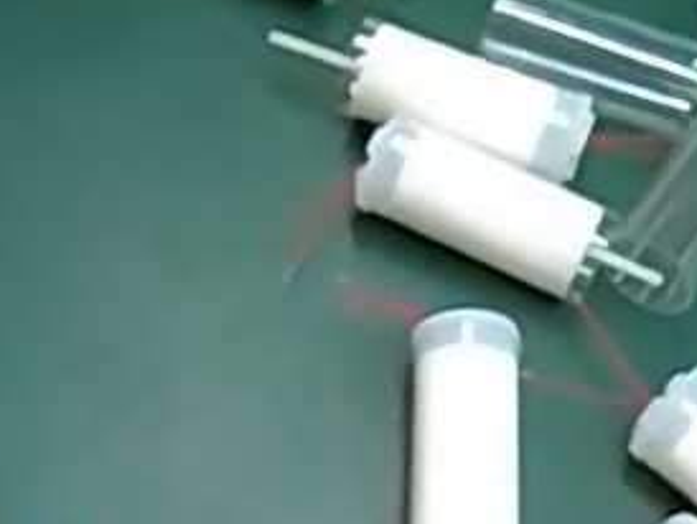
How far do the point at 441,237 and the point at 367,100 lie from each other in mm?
35

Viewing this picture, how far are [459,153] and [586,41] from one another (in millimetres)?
43

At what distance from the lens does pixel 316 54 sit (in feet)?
1.17

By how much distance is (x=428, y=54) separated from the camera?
35.2 cm

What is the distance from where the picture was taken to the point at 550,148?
1.128 feet

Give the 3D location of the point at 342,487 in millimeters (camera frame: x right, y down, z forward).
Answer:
(-1, 43, 316)

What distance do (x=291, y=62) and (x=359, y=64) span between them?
0.02 metres

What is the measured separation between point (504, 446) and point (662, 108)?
0.10m

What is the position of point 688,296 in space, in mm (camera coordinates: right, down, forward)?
(70, 7, 345)

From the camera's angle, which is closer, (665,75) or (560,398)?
(560,398)

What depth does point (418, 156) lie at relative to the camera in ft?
1.11

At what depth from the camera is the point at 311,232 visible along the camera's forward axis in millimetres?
345

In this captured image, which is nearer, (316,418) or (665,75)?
(316,418)

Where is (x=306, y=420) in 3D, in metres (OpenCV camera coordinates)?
(-0.008, 0.031, 0.326)

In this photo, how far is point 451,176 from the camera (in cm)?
34.0

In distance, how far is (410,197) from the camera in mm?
339

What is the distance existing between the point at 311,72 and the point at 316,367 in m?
0.07

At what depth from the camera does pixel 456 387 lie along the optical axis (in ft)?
1.03

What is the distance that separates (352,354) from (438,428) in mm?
26
